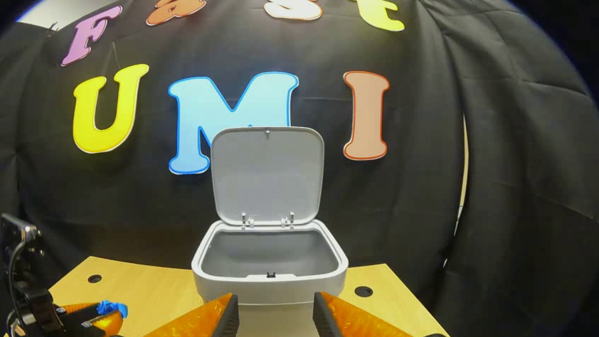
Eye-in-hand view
> Determine the physical width of the lid. Answer in a sentence.
The lid has a width of 0.184 m.
> From the bin located at x=269, y=321, how far is the lid located at x=267, y=172? Answer in a sentence.
Measured in 3D, the distance from the bin to the lid is 0.260 m.
> camera to the lid distance pls
Answer in a sentence.
Seen from the camera, the lid lies at a depth of 0.374 m.
> What's the range from the camera to the bin? Answer in a sentence.
The distance from the camera to the bin is 0.255 m.
